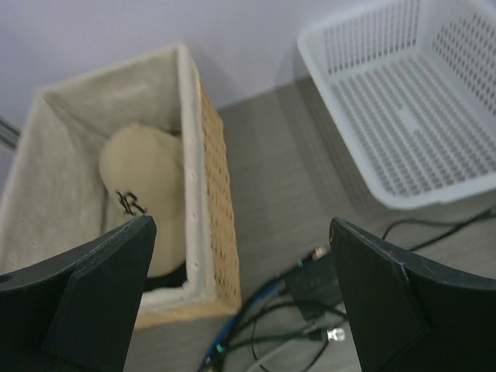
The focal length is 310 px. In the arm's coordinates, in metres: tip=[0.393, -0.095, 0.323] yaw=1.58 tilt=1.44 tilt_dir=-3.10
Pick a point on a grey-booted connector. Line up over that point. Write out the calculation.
Grey-booted connector: at (336, 335)
Spot straight below the gripper: (300, 318)
Gap right in the image ≈ 0.042 m
Gap up in the image ≈ -0.021 m
Image right, in the arm's axes = (cos(yaw), sin(yaw)) = (cos(1.58), sin(1.58)) = (-0.009, 1.000)
Image up, in the arm's axes = (-sin(yaw), cos(yaw)) = (-1.000, -0.009)
Move = gap right · image right + gap up · image up = 0.042 · (-0.009, 1.000) + (-0.021) · (-1.000, -0.009) = (0.021, 0.042) m
Target = tip + move = (0.393, -0.095) + (0.021, 0.042) = (0.414, -0.053) m
Length of the move = √(0.021² + 0.042²) = 0.047 m
Lined up to begin with (within 0.02 m)? 0.047 ≥ 0.02, so no
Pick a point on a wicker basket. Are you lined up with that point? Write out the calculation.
Wicker basket: at (56, 209)
Spot straight below the gripper: (300, 318)
Gap right in the image ≈ -0.322 m
Gap up in the image ≈ 0.141 m
Image right, in the arm's axes = (cos(yaw), sin(yaw)) = (cos(1.58), sin(1.58)) = (-0.009, 1.000)
Image up, in the arm's axes = (-sin(yaw), cos(yaw)) = (-1.000, -0.009)
Move = gap right · image right + gap up · image up = -0.322 · (-0.009, 1.000) + 0.141 · (-1.000, -0.009) = (-0.138, -0.323) m
Target = tip + move = (0.393, -0.095) + (-0.138, -0.323) = (0.255, -0.418) m
Length of the move = √((-0.138)² + (-0.323)²) = 0.351 m
Lined up (within 0.02 m)? 0.351 ≥ 0.02, so no
